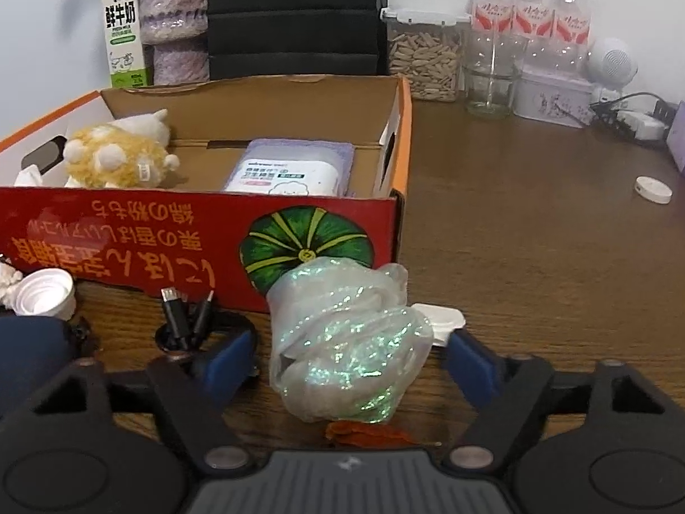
After mirroring the image left-to-right, is the red cardboard box at <192, 237> on the right or left side? right
If you stood in front of the camera looking at it, would the plush toy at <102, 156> be on your right? yes
